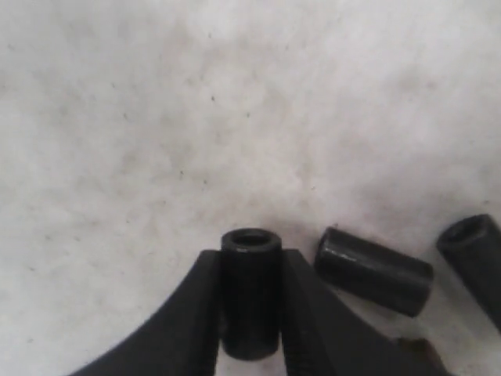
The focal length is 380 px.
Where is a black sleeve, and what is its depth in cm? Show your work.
Pixel: (250, 301)
Edges: (250, 228), (250, 360)
Size in the image = 360 - 228 = 132 px
Physical size ≈ 3.7 cm
Depth = focal length · physical size / size in the image = 380 · 3.7 / 132 = 10.7 cm
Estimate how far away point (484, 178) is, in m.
0.124
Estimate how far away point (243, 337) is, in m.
0.108
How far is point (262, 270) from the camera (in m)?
0.105
